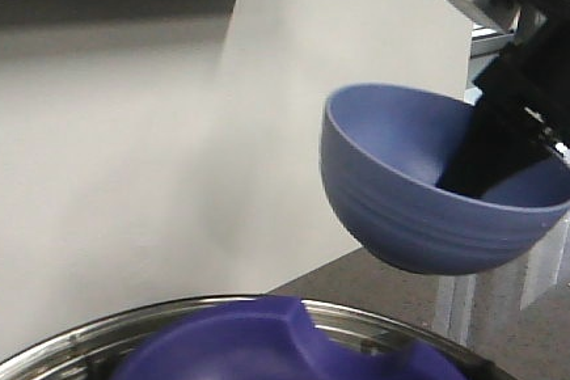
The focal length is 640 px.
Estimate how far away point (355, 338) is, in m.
0.19
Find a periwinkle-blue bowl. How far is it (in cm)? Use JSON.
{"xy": [389, 136], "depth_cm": 40.7}
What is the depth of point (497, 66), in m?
0.38
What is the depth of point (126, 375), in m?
0.09
